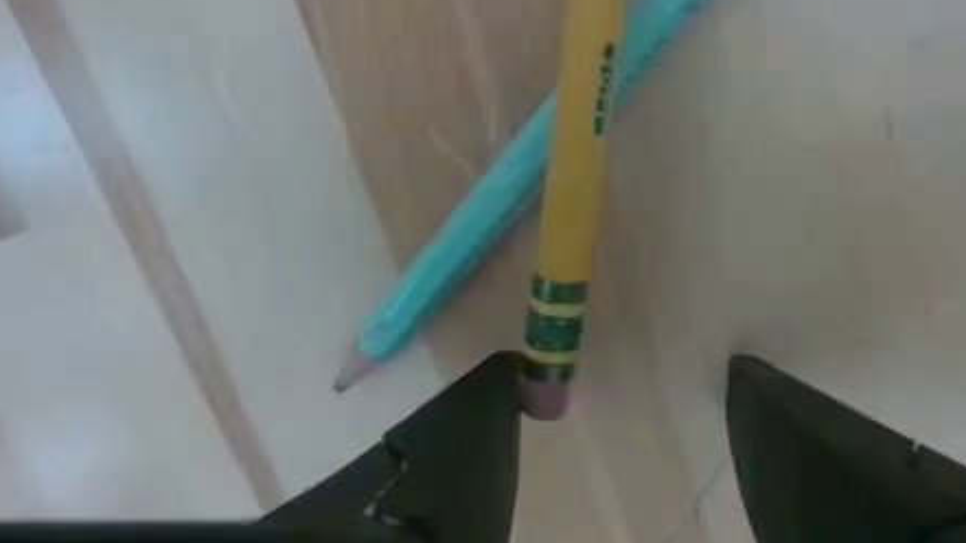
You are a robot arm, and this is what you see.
[request] Is the crossed yellow pencil less than 2 cm from the gripper's fingertips?
[reply] no
